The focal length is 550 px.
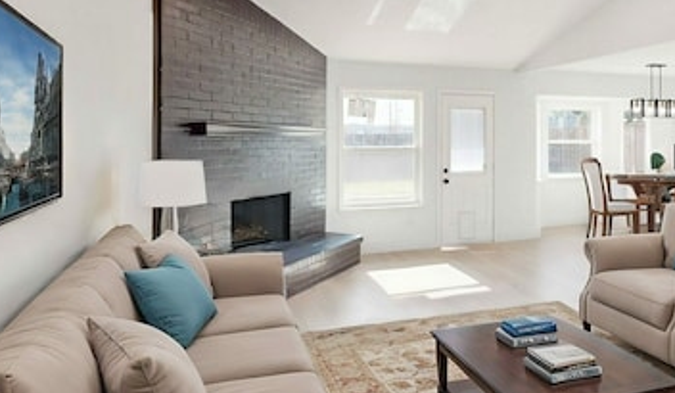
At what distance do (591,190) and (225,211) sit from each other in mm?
4294

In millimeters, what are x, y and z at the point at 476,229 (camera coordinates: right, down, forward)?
(1703, 379, 6674)

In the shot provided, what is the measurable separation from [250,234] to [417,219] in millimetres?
2171

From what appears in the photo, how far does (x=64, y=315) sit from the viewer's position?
151 cm

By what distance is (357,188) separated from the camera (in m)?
6.33

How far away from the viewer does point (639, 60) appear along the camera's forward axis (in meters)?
5.63

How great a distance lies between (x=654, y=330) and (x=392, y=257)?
325 cm

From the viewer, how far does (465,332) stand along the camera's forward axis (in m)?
2.72

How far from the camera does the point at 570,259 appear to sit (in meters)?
5.79

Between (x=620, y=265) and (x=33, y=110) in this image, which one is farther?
(x=620, y=265)

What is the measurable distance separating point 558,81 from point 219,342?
6.20m

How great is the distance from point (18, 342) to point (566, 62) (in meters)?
5.73

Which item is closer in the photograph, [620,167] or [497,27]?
[497,27]

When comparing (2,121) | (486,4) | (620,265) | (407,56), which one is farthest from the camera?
(407,56)

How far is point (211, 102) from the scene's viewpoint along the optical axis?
4203 millimetres

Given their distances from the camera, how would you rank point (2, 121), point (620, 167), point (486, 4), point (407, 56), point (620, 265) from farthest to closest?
point (620, 167) → point (407, 56) → point (486, 4) → point (620, 265) → point (2, 121)

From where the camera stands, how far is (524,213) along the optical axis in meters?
6.85

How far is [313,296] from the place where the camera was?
471 cm

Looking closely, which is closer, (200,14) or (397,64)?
(200,14)

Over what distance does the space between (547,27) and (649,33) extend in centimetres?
108

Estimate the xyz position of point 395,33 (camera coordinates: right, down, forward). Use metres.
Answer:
(0.59, -1.62, 5.30)

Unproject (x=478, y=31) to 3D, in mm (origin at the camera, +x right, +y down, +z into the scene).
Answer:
(1441, -1680, 5375)

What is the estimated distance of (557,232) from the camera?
287 inches
